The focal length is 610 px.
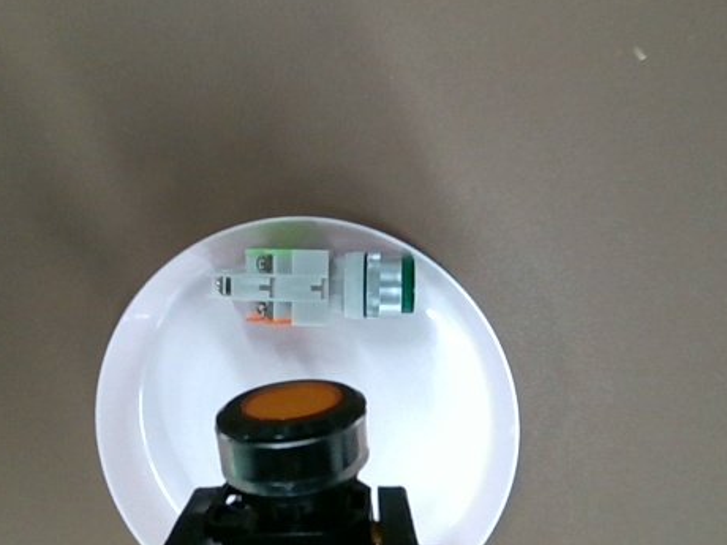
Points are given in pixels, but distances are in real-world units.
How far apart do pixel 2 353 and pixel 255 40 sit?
18.7 centimetres

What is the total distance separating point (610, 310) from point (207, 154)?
0.618ft

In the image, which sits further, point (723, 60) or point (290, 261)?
point (723, 60)

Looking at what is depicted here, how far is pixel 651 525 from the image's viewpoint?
272 millimetres

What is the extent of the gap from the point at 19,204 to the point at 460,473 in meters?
0.235

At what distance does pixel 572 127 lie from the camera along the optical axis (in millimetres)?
262

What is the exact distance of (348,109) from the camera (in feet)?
0.872

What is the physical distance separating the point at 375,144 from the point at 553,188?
3.08 inches

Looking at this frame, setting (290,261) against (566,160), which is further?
(566,160)

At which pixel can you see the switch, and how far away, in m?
(291, 474), 0.126 m

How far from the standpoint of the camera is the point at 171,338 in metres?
0.274

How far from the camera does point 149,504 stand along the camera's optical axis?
0.893 feet

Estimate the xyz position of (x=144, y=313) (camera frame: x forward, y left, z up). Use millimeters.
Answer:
(263, 96, -18)

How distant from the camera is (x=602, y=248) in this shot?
0.265 meters

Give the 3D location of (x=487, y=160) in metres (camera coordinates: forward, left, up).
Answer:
(0.265, -0.053, 0.048)

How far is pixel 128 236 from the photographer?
0.275m

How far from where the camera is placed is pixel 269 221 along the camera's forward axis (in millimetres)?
251

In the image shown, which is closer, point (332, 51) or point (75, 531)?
point (332, 51)

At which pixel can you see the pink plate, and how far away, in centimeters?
[462,438], 27.1 centimeters
